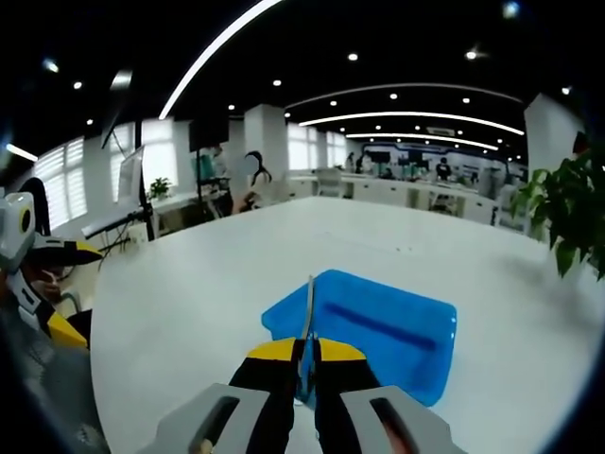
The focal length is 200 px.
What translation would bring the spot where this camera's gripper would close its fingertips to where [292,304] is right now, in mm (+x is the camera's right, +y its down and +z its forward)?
(-17, 3, 81)

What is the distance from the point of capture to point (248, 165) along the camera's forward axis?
2.142m

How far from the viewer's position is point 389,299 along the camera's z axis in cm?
20.5

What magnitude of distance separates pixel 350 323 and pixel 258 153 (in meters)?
2.243

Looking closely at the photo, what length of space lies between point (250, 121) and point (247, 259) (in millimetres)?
4442

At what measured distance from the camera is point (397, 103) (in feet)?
11.092

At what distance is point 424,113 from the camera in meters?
3.135

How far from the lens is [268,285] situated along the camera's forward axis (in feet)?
1.047

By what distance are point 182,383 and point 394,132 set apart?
5.936 m

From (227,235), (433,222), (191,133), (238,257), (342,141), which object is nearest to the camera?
(238,257)

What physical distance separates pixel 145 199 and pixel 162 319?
705mm

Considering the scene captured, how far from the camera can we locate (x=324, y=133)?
519.8 cm

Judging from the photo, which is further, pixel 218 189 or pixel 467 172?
pixel 467 172

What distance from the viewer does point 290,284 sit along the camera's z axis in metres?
0.321

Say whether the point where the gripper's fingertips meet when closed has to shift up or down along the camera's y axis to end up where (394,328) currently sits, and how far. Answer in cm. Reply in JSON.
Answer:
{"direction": "down", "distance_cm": 3.8}

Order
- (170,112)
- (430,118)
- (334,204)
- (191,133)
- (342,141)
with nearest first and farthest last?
1. (334,204)
2. (191,133)
3. (170,112)
4. (430,118)
5. (342,141)

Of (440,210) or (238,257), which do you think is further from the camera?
(440,210)

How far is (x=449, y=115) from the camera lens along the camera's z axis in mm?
2816

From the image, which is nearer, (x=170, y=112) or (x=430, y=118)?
(x=170, y=112)

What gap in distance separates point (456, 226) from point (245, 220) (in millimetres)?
800

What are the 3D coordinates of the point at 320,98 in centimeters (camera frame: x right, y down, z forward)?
(35.3, -311.9, 349.5)

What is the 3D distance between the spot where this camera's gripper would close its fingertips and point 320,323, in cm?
11.2

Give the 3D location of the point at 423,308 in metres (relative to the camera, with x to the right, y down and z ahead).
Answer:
(0.127, 0.070, 0.180)

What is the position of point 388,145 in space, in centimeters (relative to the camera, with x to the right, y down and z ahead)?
(230.0, -270.5, 470.2)

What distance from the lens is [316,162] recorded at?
17.614 feet

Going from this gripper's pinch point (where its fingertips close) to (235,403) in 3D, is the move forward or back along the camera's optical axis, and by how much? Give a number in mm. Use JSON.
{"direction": "back", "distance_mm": 81}

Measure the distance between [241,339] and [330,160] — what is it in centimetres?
581.4
